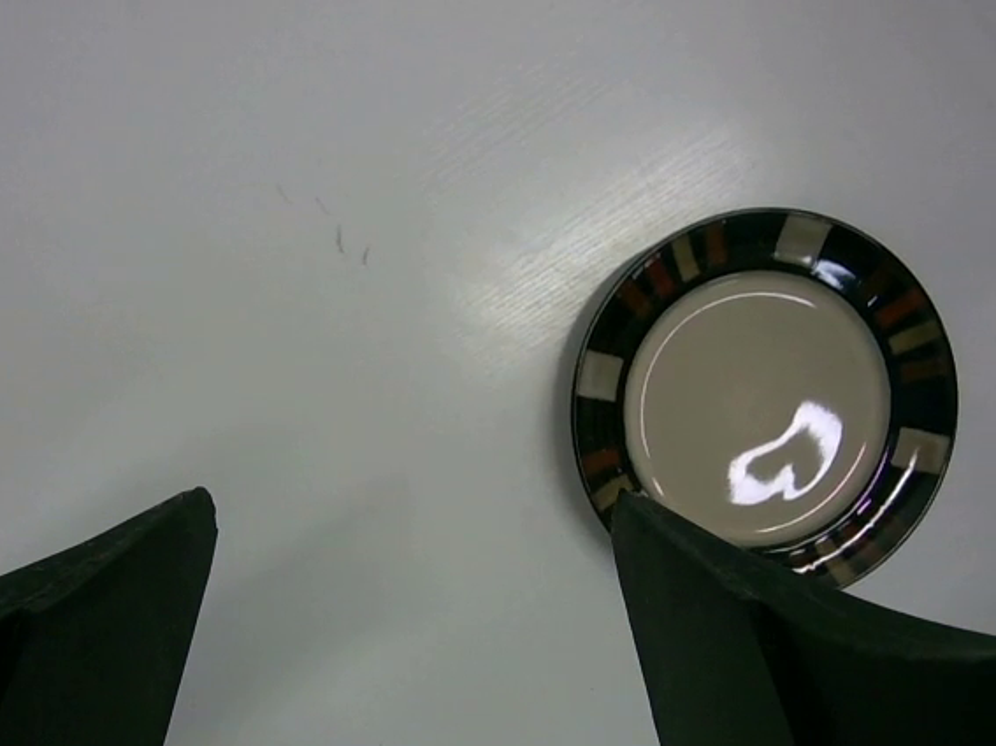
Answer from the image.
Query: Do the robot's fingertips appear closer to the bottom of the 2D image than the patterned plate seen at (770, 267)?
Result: yes
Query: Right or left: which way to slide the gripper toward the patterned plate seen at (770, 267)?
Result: right
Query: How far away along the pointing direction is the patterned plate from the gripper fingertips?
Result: 9.1 in
